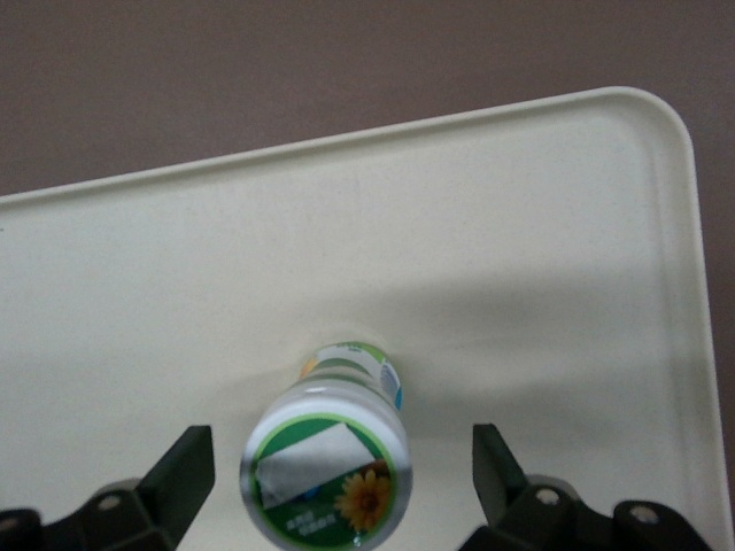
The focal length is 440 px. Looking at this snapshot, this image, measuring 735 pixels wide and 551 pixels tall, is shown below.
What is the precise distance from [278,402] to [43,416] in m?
0.168

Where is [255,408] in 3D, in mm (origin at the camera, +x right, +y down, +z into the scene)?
(-59, 67, 223)

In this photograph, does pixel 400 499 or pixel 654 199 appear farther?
pixel 654 199

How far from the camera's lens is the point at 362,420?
13.6 centimetres

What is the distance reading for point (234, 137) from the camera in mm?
214

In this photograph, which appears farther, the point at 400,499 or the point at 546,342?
the point at 546,342

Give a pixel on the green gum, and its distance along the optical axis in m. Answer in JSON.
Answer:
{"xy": [325, 479], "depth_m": 0.137}

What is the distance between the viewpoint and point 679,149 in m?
0.198

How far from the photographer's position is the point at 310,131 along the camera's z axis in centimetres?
21.2

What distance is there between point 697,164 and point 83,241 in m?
0.300

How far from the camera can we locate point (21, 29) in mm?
214

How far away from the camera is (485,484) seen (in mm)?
122

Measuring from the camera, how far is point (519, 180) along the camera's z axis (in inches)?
8.19

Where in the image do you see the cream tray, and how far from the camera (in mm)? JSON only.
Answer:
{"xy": [516, 264], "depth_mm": 211}

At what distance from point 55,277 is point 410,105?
19.7 cm

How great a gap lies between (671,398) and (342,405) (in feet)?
0.569

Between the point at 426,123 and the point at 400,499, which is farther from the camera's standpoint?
the point at 426,123

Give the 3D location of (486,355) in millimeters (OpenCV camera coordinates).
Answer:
(55, 39, 216)

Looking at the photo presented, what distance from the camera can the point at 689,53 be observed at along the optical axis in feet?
0.661
